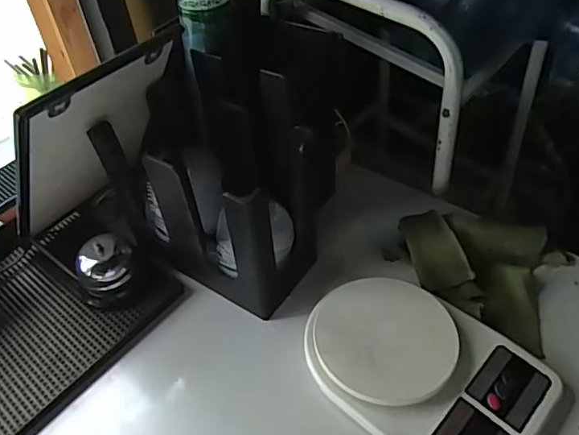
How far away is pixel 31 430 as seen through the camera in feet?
1.743

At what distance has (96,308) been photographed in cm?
63.9

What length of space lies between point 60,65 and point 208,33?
0.276 meters

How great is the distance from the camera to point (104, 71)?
0.521 metres

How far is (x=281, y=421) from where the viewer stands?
555mm

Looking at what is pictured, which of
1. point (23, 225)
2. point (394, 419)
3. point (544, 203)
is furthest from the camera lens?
point (544, 203)

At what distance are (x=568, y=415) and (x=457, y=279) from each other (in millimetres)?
165

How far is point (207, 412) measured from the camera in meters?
0.552

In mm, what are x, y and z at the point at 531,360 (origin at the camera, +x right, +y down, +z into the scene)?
(235, 139, 543)

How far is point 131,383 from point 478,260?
0.410 metres

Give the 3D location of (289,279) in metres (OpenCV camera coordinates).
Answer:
(-0.002, 0.073, 0.622)

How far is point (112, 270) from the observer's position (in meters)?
0.626

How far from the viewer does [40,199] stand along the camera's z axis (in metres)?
0.686

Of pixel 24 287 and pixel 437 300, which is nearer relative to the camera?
pixel 437 300

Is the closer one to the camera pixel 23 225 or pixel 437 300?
pixel 437 300

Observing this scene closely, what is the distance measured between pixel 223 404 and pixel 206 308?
0.115 meters

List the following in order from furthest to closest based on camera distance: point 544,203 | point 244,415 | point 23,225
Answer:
point 544,203, point 23,225, point 244,415

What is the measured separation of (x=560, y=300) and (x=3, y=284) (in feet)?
2.242

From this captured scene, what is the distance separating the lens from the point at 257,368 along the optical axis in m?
0.585

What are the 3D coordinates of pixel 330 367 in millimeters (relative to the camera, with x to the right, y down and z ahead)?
(40, 148, 532)

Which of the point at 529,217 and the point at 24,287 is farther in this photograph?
the point at 529,217

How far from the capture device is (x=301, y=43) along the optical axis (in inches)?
23.58

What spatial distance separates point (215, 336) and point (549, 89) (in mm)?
695
